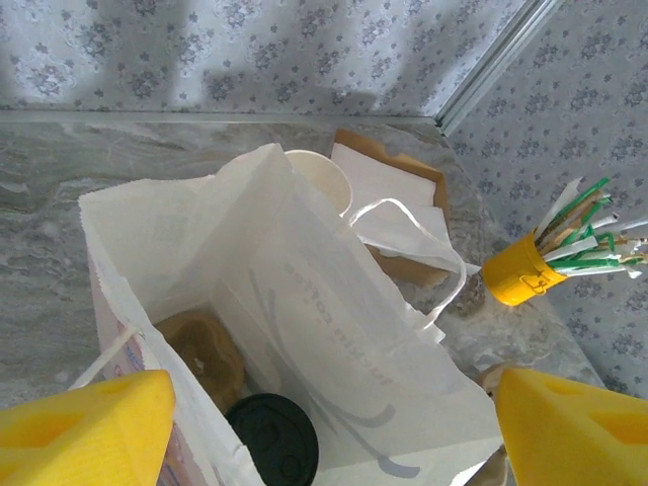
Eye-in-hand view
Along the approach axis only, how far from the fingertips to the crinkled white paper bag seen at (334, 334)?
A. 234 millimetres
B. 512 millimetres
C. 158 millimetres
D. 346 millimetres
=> C
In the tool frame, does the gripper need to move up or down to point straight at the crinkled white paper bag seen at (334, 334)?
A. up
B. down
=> B
